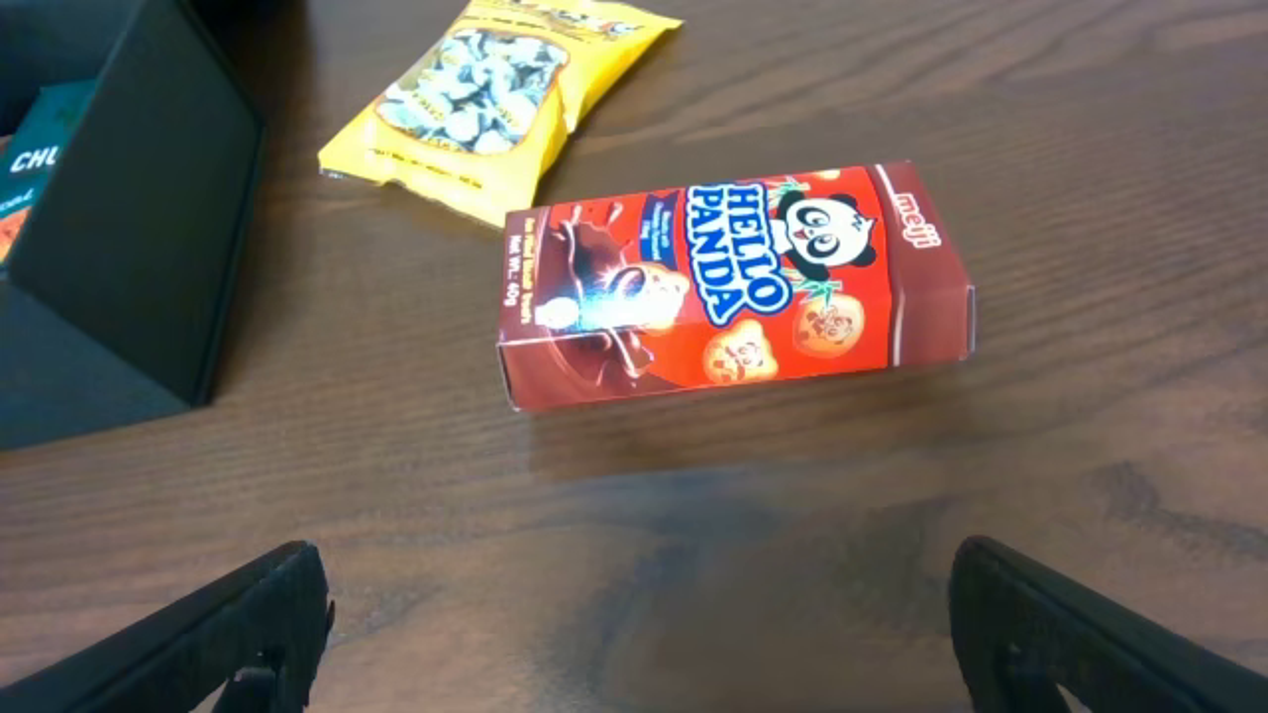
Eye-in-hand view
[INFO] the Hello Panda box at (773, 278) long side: 137 mm.
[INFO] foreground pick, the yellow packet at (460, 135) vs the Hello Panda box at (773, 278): The Hello Panda box.
